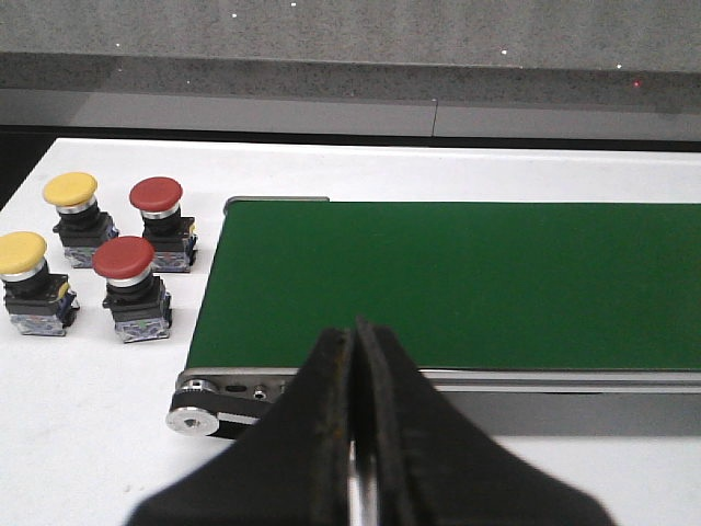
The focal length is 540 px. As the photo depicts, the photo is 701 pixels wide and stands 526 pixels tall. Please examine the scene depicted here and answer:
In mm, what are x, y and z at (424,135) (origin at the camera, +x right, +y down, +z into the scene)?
(80, -114, 592)

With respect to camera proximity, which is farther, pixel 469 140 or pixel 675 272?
pixel 469 140

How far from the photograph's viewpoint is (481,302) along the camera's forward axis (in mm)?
337

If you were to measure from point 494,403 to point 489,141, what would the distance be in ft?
1.080

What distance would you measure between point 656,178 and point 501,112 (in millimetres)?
171

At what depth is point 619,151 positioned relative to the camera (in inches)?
23.22

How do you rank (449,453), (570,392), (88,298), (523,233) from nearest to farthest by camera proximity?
1. (449,453)
2. (570,392)
3. (523,233)
4. (88,298)

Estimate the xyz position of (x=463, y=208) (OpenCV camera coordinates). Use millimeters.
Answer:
(85, -23, 407)

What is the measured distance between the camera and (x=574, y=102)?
1.809 ft

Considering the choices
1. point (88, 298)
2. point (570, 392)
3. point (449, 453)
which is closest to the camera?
point (449, 453)

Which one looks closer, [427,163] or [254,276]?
[254,276]

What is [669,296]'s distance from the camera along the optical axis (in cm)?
34.1

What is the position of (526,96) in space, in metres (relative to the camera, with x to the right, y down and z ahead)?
(0.177, -0.143, 0.547)

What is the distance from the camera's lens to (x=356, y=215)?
15.71 inches

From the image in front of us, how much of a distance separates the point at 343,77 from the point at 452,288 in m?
0.284

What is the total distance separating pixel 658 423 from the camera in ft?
1.126

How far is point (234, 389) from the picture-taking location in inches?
11.80

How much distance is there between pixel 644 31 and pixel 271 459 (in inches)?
26.43

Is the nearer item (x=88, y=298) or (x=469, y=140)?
(x=88, y=298)

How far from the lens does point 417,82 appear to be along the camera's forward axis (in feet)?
1.773

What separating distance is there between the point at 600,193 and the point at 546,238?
19.2 cm

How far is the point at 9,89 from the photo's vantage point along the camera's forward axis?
56.4 cm

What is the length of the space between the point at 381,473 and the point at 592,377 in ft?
0.864
